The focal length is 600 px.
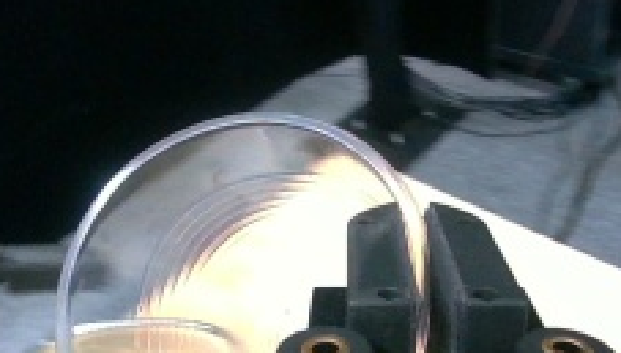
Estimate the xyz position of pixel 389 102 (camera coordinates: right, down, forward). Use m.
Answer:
(0.213, -0.193, 1.592)

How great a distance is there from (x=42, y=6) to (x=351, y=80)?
3.234 feet

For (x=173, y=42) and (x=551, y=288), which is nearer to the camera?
(x=551, y=288)

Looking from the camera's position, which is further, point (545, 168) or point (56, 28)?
point (545, 168)

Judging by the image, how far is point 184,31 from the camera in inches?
54.07

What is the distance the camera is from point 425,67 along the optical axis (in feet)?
5.74

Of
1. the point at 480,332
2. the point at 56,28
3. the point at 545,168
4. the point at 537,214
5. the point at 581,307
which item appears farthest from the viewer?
the point at 545,168

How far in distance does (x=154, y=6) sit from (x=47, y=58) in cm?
24.3

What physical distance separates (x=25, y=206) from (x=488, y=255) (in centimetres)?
134.8

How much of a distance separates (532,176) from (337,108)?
64.2 cm

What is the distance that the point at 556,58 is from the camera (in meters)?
1.48

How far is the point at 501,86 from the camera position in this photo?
1650 mm

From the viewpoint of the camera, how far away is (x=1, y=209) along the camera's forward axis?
1251 millimetres

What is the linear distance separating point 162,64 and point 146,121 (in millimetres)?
135

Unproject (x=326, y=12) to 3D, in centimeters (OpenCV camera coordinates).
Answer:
(4.7, -42.8, 160.7)

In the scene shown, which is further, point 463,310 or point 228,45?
point 228,45

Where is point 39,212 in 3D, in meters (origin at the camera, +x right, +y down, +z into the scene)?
(-0.575, 0.079, 1.305)

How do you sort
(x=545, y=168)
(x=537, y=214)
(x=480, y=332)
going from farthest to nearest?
1. (x=545, y=168)
2. (x=537, y=214)
3. (x=480, y=332)

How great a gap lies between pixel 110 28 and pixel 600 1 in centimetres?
107.3

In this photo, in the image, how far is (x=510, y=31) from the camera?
1.50m

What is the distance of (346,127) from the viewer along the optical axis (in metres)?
1.72

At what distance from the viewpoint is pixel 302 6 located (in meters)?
1.55

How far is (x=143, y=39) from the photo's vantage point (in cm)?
132.0
